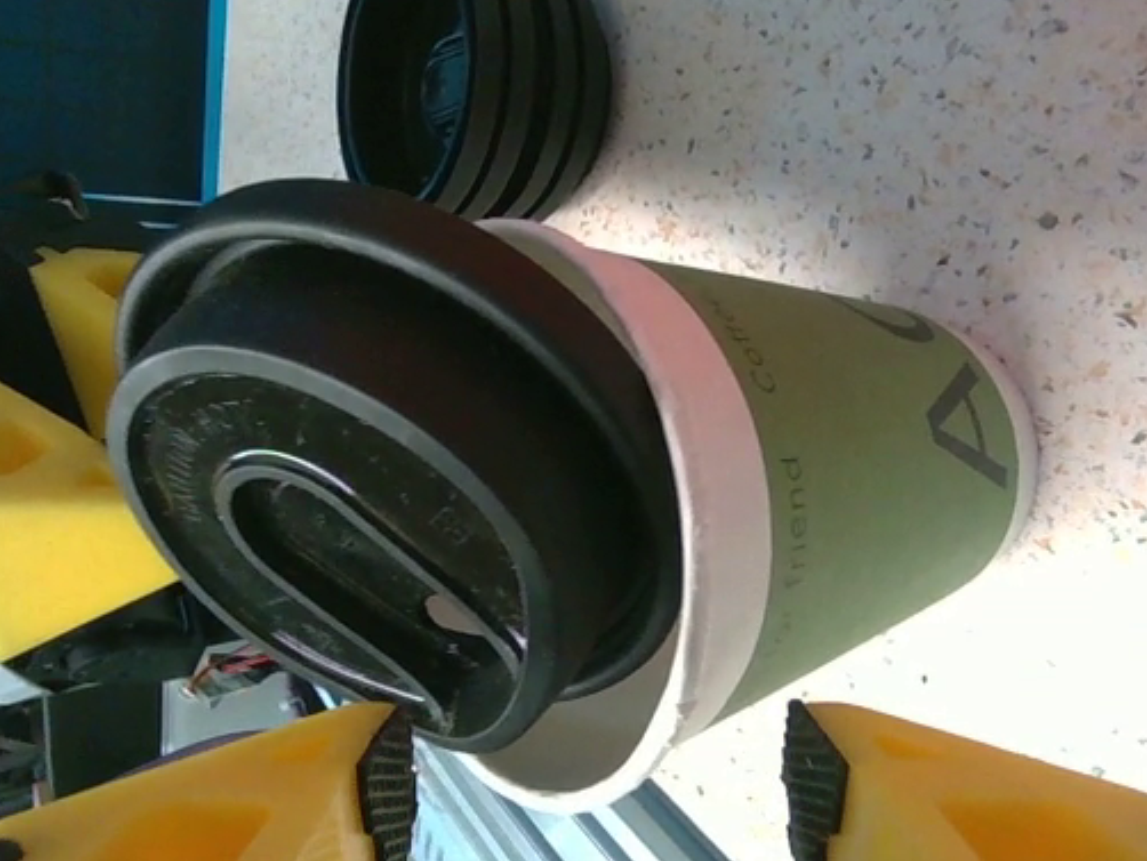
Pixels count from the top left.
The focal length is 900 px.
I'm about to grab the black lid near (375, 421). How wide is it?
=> 84 millimetres
